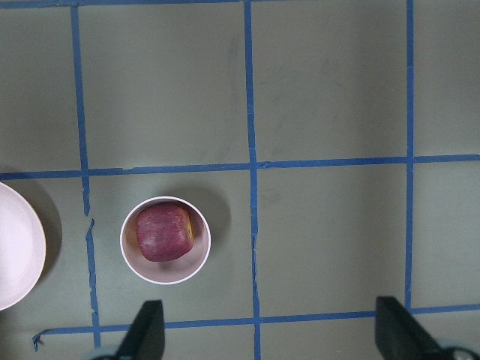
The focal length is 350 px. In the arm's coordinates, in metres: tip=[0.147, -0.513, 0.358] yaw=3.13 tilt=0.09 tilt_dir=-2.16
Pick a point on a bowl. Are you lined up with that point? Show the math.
Bowl: pixel (166, 273)
Where the gripper would land: (240, 213)
Offset right in the picture ≈ -0.106 m
Offset up in the picture ≈ -0.076 m
Picture right, in the arm's axes = (cos(yaw), sin(yaw)) = (cos(3.13), sin(3.13)) = (-1.000, 0.012)
Picture up, in the arm's axes = (-sin(yaw), cos(yaw)) = (-0.012, -1.000)
Move = offset right × picture right + offset up × picture up = -0.106 × (-1.000, 0.012) + (-0.076) × (-0.012, -1.000) = (0.107, 0.075) m
Target = tip + move = (0.147, -0.513) + (0.107, 0.075) = (0.254, -0.438) m
Length of the move = √(0.107² + 0.075²) = 0.131 m
Lined up (within 0.02 m)? 0.131 ≥ 0.02, so no
